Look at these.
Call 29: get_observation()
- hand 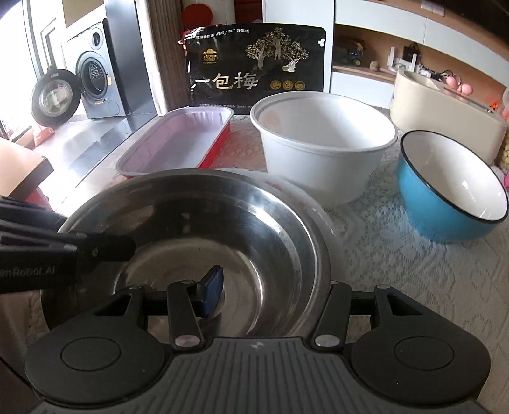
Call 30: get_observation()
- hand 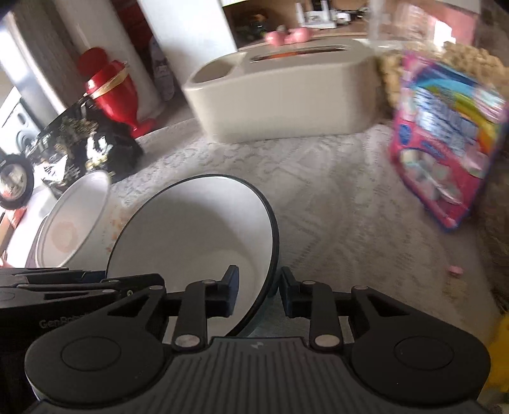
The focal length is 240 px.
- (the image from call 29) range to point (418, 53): 1.13 meters.
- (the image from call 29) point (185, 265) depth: 0.16 meters.
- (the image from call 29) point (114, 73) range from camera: 1.23 meters.
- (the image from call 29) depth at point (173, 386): 0.04 meters.
